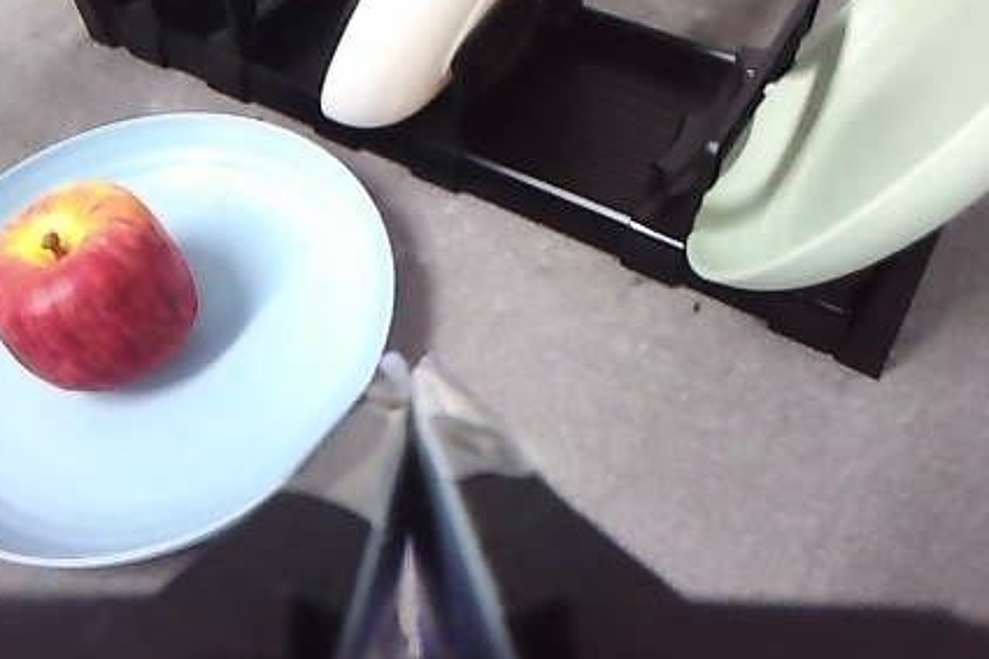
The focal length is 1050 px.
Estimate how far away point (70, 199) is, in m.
0.376
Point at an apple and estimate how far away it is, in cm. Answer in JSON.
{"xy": [84, 287], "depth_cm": 34.8}
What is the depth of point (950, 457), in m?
0.352
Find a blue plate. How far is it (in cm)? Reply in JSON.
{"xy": [33, 473], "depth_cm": 37.8}
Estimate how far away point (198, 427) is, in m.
0.383
